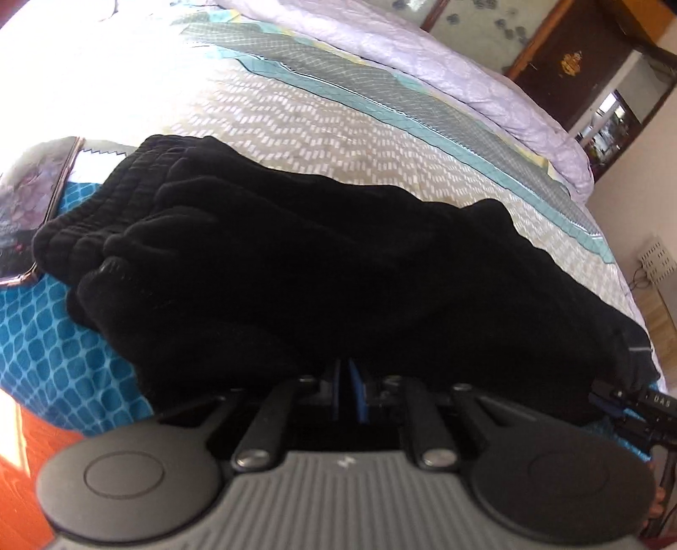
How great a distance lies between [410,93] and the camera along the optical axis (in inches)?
24.34

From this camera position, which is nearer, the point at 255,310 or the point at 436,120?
the point at 255,310

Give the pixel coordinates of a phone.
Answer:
(29, 203)

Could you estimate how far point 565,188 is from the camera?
0.77 m

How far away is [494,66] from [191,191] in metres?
2.33

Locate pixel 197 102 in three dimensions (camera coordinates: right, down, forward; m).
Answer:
(-0.165, -0.217, 0.280)

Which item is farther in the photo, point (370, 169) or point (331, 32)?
point (331, 32)

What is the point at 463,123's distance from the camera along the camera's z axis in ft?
2.11

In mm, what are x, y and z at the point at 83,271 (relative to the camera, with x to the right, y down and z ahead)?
(-121, -10, 109)

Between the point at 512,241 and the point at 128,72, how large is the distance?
1.706ft

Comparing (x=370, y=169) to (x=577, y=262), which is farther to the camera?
(x=577, y=262)

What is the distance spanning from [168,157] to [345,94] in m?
0.39

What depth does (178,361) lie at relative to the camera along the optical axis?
11.2cm

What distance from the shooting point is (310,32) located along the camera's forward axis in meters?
0.70

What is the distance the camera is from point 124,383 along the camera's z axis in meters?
0.12

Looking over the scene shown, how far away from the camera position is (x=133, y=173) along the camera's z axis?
15.0cm

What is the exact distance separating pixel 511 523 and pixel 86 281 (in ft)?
0.51

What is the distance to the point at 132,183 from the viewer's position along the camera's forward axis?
146mm

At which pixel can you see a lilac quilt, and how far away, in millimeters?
[465, 76], 828 millimeters
